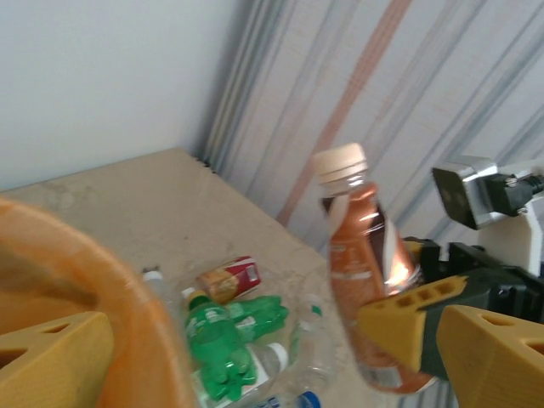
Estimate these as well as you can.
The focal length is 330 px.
### Quick one: depth of the brown bottle at (365, 255)? A rough figure will do. Tell me briefly.
The camera is separated from the brown bottle at (365, 255) by 8in.

### I need to know: is the point at (515, 298) nearer the camera than the green bottle at (221, 336) is? Reply YES or NO.
YES

### At what distance from the camera does the point at (204, 232) appear? A rough figure will do. Tell me briefly.
The point at (204, 232) lies at roughly 26in from the camera.

